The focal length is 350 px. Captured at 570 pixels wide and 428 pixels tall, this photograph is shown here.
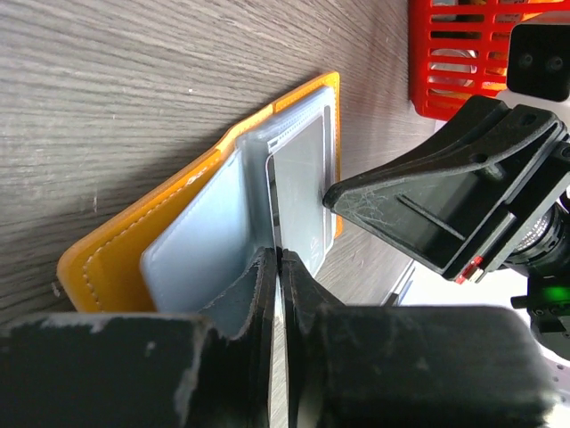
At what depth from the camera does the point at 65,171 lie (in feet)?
0.262

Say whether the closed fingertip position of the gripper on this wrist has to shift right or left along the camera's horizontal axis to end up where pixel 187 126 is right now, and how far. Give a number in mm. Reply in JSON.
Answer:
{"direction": "left", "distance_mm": 28}

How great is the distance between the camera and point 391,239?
0.189m

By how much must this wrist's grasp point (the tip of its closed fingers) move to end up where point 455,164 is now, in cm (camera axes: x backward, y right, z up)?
(-3.1, 9.1, 4.5)

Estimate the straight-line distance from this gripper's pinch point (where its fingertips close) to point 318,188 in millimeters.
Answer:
46

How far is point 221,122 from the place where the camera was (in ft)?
0.405

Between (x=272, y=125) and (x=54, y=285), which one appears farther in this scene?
(x=272, y=125)

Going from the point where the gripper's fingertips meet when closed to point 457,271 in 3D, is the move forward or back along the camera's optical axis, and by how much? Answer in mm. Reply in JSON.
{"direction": "forward", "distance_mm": 46}

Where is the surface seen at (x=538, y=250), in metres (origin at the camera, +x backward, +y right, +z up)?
(-0.225, 0.164, -0.022)

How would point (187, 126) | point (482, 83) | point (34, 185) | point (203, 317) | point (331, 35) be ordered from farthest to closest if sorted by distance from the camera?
point (482, 83) → point (331, 35) → point (187, 126) → point (34, 185) → point (203, 317)

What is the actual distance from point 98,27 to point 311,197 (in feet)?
0.364

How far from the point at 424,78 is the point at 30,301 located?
0.358 metres

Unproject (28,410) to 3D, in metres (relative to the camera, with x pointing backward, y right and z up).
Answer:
(-0.029, -0.021, -0.016)

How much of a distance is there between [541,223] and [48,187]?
0.817ft

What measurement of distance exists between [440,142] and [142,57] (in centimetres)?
16.7

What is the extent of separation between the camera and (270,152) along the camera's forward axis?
12.6 centimetres

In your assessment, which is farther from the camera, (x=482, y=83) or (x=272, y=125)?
(x=482, y=83)

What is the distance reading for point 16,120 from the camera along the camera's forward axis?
70mm

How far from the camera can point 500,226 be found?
188 mm

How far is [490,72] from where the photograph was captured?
0.311 m

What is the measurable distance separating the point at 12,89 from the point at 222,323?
0.205 ft

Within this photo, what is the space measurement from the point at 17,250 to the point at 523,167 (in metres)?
0.213

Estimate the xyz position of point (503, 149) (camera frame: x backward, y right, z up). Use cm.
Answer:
(-17.7, 11.1, 3.4)

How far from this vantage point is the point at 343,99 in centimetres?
21.7

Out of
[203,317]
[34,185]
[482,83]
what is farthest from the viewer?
[482,83]

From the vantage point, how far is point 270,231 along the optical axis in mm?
140

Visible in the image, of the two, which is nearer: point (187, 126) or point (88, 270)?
point (88, 270)
